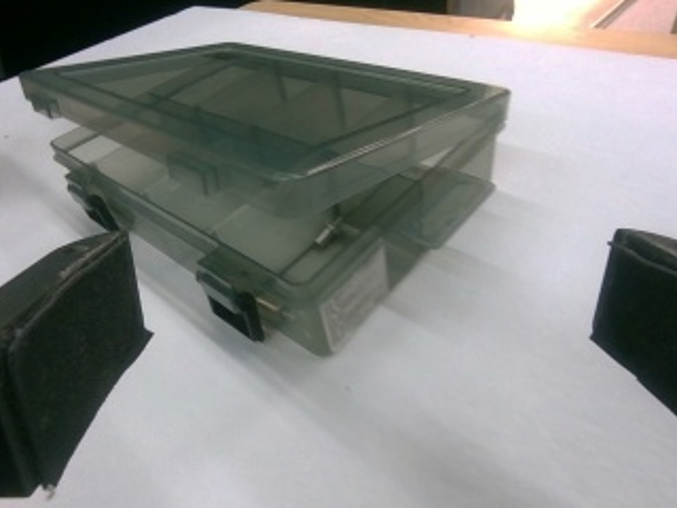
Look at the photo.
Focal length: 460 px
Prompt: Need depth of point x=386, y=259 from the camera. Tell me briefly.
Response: From where the picture was taken, point x=386, y=259 is about 0.170 m away.

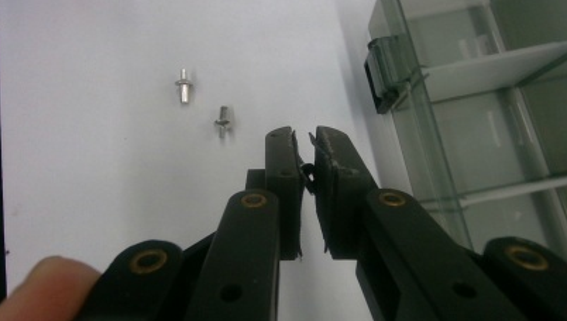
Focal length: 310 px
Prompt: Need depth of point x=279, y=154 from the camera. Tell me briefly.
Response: From where the picture was taken, point x=279, y=154 is about 0.086 m away.

